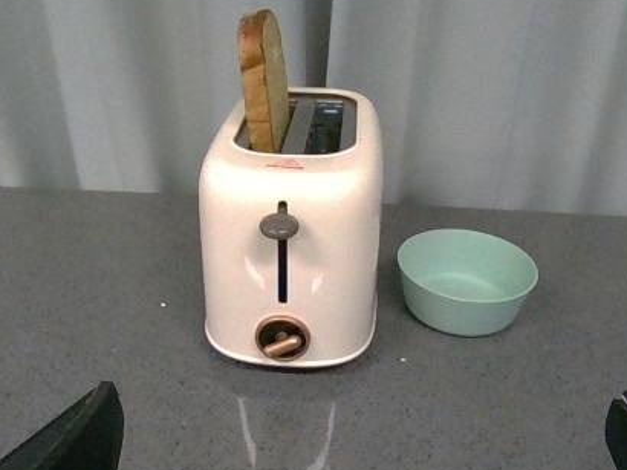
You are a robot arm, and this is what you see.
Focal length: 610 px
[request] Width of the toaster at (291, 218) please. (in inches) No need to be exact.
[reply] Approximately 5 in
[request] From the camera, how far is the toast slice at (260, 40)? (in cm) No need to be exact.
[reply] Approximately 43 cm
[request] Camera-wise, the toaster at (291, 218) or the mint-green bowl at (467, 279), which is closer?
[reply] The toaster
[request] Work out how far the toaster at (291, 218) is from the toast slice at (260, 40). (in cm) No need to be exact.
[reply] Approximately 14 cm
